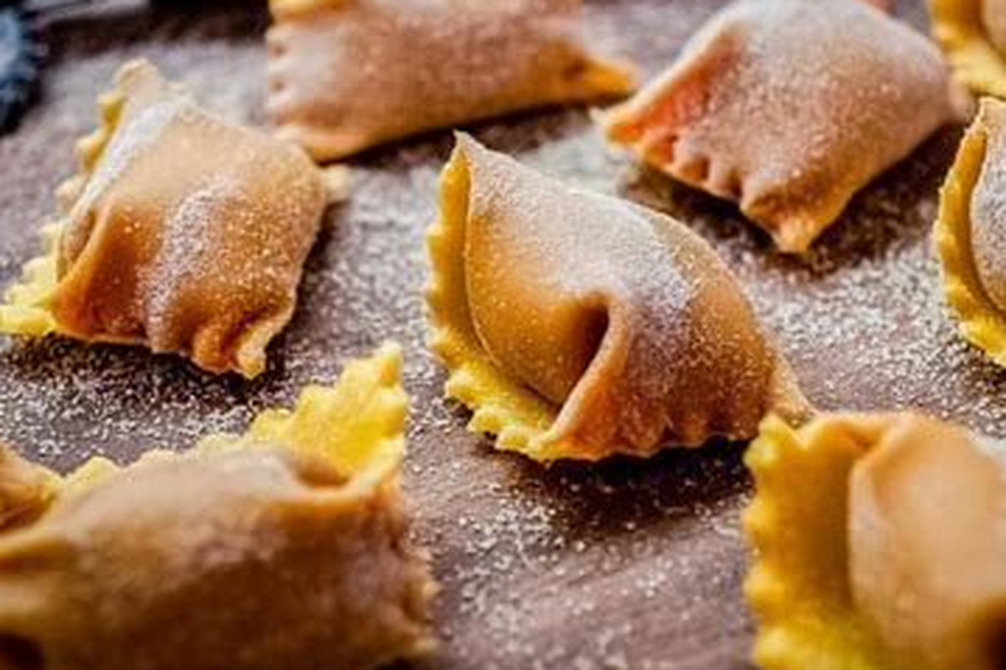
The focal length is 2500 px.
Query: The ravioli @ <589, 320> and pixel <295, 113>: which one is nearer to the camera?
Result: Closer: the ravioli @ <589, 320>
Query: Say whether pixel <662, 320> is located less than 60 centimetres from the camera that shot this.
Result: yep
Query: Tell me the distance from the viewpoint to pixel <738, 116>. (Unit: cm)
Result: Somewhere near 28.7 centimetres.
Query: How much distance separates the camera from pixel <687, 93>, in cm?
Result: 29.0 centimetres from the camera.
